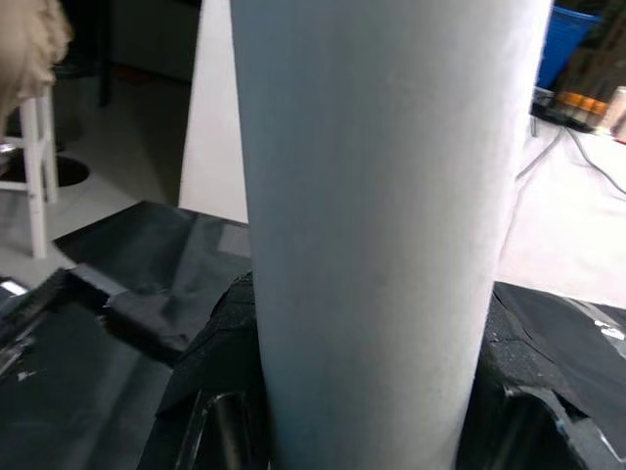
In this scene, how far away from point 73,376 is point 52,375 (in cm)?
1.2

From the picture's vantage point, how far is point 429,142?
4.8cm

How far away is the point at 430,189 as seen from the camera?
4.9 centimetres

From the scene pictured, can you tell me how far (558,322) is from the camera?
48.0 centimetres

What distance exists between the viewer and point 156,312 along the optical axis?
317 millimetres

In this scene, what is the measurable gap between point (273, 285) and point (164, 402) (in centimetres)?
2.5

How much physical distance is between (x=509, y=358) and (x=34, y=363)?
29.5 cm

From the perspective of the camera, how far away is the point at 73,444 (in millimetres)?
220

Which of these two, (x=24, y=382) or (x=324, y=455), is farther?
(x=24, y=382)

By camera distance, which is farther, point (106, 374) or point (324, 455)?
point (106, 374)

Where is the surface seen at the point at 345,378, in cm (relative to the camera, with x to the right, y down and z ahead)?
(0.4, 2.1, 5.4)

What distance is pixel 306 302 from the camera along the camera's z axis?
0.174 feet

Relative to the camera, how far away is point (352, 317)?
52mm

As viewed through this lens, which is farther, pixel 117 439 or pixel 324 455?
pixel 117 439

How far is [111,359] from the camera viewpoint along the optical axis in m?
0.271

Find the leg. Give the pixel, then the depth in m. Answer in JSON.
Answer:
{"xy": [381, 225], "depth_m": 0.049}

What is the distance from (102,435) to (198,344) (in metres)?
0.217

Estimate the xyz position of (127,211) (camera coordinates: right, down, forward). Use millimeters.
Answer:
(-207, -17, 431)
